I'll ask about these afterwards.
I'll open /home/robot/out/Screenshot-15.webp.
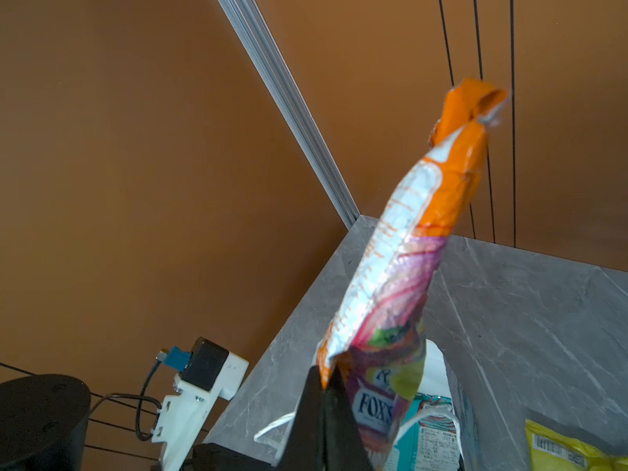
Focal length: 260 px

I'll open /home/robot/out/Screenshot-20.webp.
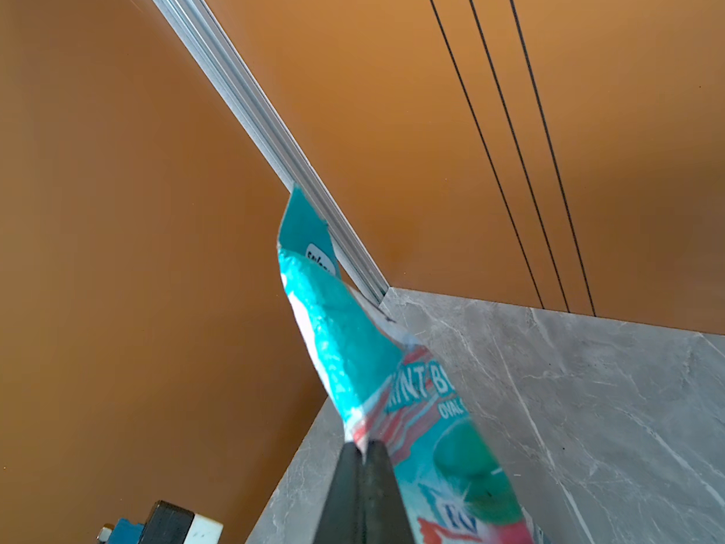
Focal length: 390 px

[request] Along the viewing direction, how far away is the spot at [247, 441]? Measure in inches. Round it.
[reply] The spot at [247, 441] is at a depth of 27 in.
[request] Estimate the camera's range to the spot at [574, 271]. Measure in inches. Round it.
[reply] Measured from the camera, the spot at [574, 271] is 21 in away.
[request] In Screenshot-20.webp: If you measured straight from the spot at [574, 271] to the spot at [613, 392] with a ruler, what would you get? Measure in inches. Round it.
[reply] The actual distance between the spot at [574, 271] and the spot at [613, 392] is close to 6 in.
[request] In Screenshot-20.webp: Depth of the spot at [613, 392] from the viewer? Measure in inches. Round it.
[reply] The camera sees the spot at [613, 392] at a depth of 20 in.
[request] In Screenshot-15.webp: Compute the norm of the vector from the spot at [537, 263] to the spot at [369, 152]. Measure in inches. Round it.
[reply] Taking depth into account, the spot at [537, 263] and the spot at [369, 152] are 15 in apart.
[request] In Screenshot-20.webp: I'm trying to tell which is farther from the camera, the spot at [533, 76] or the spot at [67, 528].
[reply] Of the spot at [533, 76] and the spot at [67, 528], the one with the larger depth is the spot at [67, 528].
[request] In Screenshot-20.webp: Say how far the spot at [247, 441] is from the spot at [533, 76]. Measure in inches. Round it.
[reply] The direct distance between the spot at [247, 441] and the spot at [533, 76] works out to 25 in.
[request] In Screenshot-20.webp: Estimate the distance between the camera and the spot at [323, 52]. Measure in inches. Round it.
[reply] The distance between the lens and the spot at [323, 52] is 19 in.
